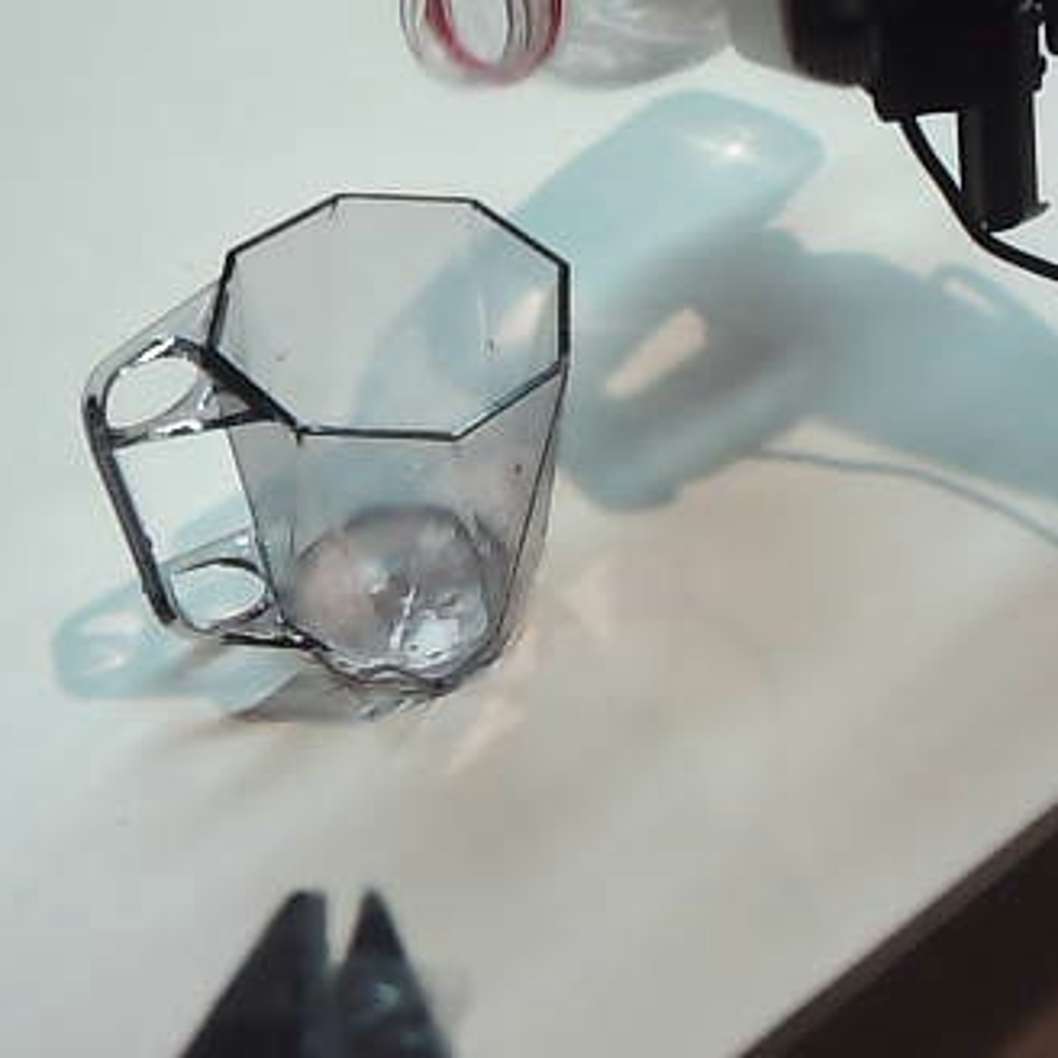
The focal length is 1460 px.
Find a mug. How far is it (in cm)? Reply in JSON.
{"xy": [375, 346], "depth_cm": 35.5}
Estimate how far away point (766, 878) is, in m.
0.330
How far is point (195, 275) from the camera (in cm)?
47.5
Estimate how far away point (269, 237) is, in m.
0.323
